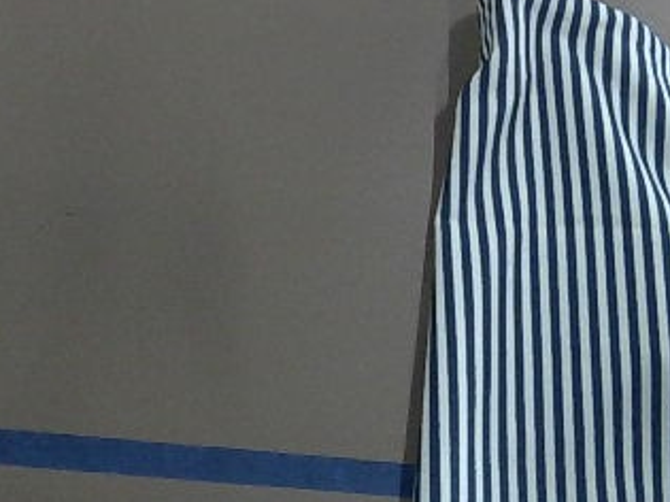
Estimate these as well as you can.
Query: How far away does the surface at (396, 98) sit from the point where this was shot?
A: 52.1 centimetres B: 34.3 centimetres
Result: B: 34.3 centimetres
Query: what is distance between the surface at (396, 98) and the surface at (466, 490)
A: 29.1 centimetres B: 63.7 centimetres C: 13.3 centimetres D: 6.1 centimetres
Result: C: 13.3 centimetres
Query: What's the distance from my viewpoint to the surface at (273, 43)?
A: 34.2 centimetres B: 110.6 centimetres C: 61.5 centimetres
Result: A: 34.2 centimetres
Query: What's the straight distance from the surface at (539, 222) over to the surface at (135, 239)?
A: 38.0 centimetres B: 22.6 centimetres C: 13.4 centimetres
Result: C: 13.4 centimetres
